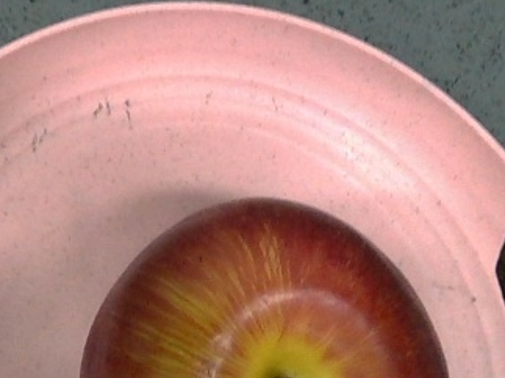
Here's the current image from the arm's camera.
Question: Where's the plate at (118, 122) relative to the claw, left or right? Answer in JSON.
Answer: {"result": "left"}

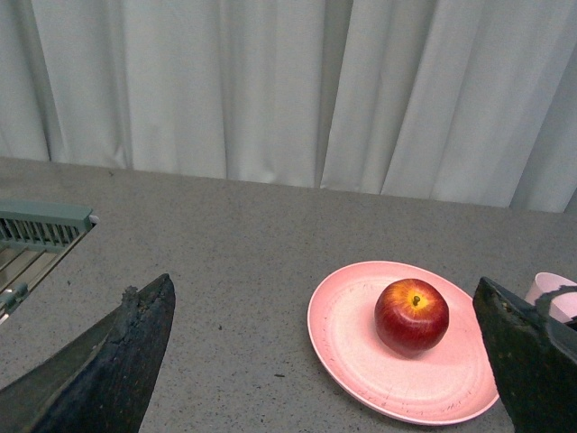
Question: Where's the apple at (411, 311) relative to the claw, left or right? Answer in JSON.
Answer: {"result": "right"}

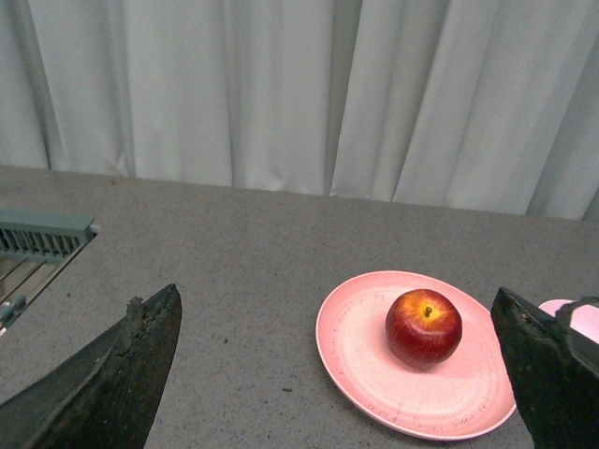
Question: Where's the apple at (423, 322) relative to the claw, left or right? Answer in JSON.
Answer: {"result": "right"}

